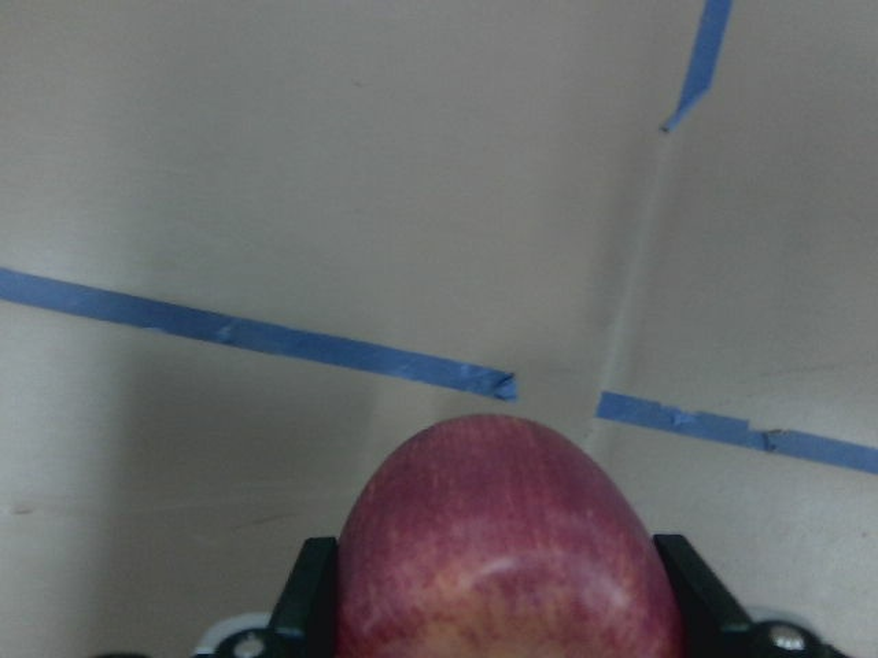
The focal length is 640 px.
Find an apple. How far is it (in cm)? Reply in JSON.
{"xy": [491, 544], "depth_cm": 13.9}
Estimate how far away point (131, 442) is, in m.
0.210
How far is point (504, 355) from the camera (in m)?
0.222
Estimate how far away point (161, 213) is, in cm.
20.4
